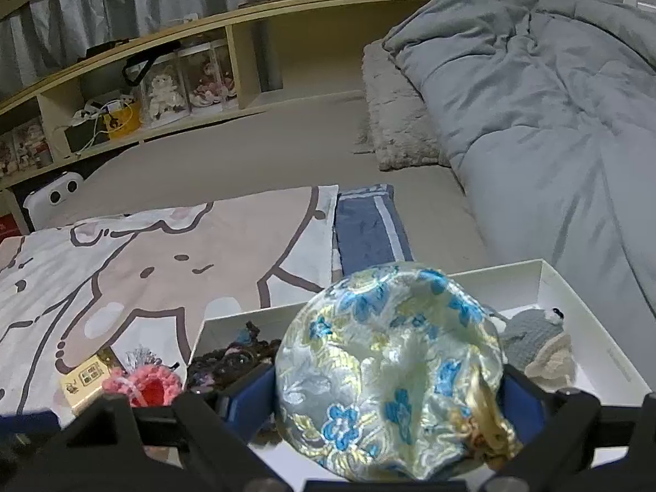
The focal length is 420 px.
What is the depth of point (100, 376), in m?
0.32
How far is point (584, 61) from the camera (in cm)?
52.3
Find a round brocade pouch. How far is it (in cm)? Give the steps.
Location: (391, 363)
Edge pixels: (277, 396), (503, 355)
Span in pixels = √((503 − 277)² + (396 − 355)²) = 230 px
Real span ≈ 7.2 cm
Depth = focal length × real span / span in pixels = 420 × 7.2 / 230 = 13.1 cm
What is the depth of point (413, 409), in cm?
11.9
